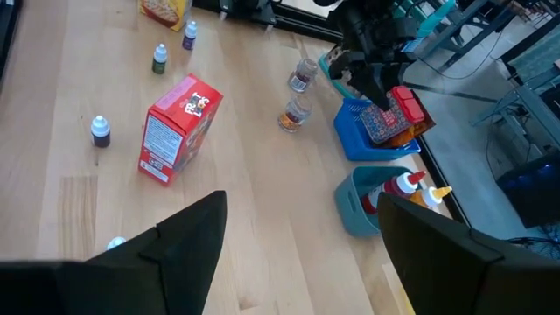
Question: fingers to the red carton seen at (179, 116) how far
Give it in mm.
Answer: 197 millimetres

